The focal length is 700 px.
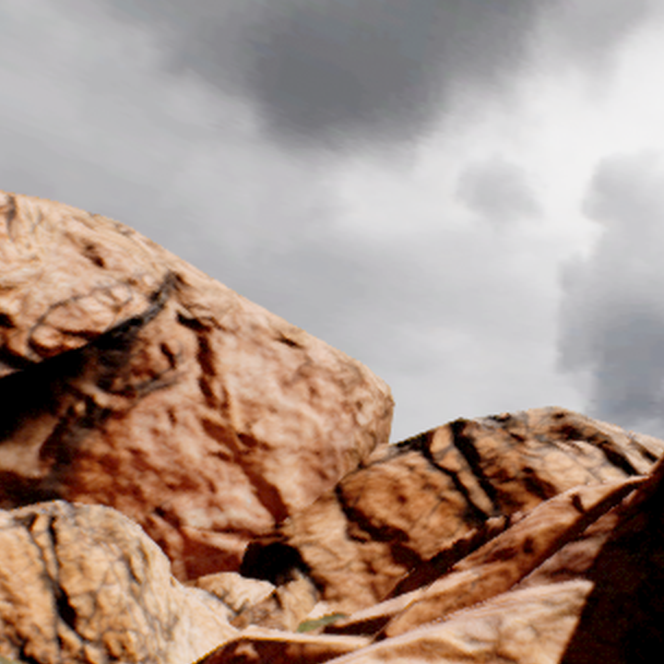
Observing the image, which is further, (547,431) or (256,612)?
(547,431)

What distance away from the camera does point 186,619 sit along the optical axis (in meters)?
25.1

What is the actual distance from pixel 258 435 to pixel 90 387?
8184mm

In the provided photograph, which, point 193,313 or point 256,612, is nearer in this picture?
point 256,612

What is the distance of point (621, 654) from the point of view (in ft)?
27.0

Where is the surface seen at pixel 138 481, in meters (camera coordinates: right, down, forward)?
(-8.53, 6.92, 35.04)

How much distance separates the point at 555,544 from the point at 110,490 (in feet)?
83.1

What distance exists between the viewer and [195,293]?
1577 inches

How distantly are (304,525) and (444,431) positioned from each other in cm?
985

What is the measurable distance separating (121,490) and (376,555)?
1206 centimetres

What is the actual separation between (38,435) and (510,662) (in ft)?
99.9

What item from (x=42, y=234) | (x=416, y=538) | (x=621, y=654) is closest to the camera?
(x=621, y=654)

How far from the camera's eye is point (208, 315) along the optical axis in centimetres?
3967

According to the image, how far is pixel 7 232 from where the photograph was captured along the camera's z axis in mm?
34244

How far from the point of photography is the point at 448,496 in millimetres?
35460

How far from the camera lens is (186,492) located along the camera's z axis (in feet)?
117

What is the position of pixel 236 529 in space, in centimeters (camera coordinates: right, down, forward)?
(-425, 958, 3575)

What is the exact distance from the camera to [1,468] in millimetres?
33732

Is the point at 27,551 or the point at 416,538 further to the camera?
the point at 416,538

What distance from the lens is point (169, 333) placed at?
38258 millimetres

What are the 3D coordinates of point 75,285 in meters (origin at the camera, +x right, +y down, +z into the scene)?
(-11.38, -2.19, 35.28)

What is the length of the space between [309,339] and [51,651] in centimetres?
2430

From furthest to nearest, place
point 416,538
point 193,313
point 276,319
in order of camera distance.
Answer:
point 276,319 → point 193,313 → point 416,538
